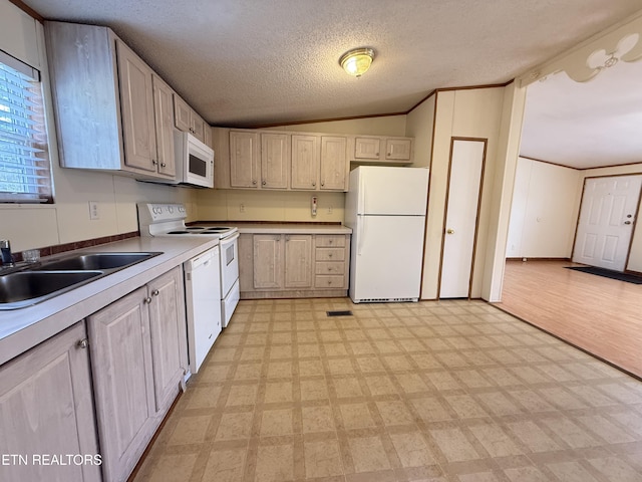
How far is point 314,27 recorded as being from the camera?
5.62 ft

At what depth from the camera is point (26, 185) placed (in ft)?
4.35

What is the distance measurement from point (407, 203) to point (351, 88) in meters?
1.39

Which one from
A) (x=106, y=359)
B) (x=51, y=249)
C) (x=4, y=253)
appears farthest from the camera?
(x=51, y=249)

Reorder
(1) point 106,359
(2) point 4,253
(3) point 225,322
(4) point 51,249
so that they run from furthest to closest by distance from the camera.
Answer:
1. (3) point 225,322
2. (4) point 51,249
3. (2) point 4,253
4. (1) point 106,359

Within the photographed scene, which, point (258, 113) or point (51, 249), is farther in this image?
point (258, 113)

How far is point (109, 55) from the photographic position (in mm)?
1436

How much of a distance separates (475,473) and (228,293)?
2187mm

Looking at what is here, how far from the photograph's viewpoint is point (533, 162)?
18.3ft

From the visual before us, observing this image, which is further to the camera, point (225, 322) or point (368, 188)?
point (368, 188)

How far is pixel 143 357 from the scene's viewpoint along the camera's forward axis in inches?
46.8

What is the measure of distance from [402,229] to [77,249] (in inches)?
115

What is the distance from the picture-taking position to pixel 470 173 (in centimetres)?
317

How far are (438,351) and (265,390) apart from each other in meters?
1.44

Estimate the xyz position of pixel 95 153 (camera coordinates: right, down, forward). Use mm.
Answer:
(-1289, -502, 1483)

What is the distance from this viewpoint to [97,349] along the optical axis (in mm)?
887

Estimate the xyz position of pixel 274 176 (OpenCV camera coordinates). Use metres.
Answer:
(-0.61, -0.85, 3.41)

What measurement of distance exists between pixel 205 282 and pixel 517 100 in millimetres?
3728

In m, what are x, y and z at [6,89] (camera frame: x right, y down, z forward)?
(-1.49, -0.71, 1.23)

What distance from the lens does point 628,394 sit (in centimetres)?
171

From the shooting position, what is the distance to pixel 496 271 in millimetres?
3230

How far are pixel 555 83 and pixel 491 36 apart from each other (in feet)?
4.67

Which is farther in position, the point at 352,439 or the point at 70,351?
the point at 352,439
